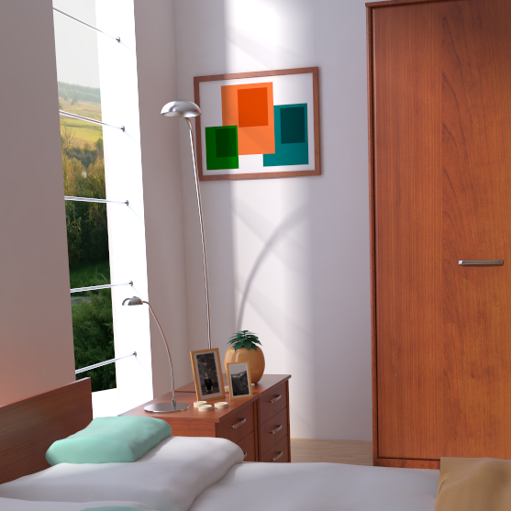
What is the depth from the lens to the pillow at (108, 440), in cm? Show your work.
Edge pixels: (55, 441), (168, 437)
Physical size across the line of sight ≈ 34.6 cm
Size in the image = sqrt((168 - 55)^2 + (441 - 437)^2) = 113 px
Focal length ≈ 810 px
Depth = focal length * physical size / size in the image = 810 * 34.6 / 113 = 248.0 cm
